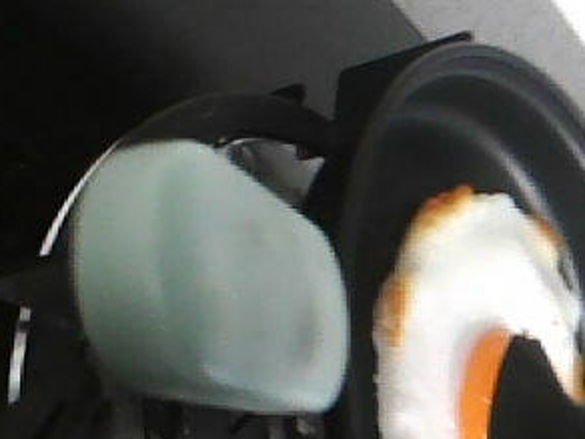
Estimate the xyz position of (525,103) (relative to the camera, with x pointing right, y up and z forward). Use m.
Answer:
(0.066, 0.033, 0.274)

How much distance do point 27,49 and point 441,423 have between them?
0.136 metres

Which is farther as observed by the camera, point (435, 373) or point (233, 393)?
point (435, 373)

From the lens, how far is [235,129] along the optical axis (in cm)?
27.8

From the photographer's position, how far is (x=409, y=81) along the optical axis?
21.6 cm

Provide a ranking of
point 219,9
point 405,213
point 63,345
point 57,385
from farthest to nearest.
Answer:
point 219,9 > point 405,213 > point 63,345 > point 57,385

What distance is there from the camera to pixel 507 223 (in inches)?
10.58

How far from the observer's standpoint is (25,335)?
8.87 inches

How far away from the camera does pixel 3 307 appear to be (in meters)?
0.230

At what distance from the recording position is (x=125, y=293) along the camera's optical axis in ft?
0.351

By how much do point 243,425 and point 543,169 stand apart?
0.123m

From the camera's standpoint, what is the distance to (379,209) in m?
0.238

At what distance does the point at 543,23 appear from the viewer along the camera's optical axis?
1.603 ft

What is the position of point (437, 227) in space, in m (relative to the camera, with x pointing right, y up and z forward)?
(0.036, -0.002, 0.242)

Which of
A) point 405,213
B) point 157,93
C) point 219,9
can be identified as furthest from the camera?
point 219,9

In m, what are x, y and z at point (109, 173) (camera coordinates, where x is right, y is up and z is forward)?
(-0.021, 0.005, 0.114)

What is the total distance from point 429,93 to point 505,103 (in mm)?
32

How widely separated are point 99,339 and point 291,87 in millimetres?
225

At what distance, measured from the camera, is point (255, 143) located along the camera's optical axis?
0.286 meters

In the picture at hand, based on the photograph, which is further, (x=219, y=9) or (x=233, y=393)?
(x=219, y=9)

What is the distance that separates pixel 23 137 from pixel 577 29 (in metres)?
0.358

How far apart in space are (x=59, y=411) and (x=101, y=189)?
0.083ft

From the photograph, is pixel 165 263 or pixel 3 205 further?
pixel 3 205
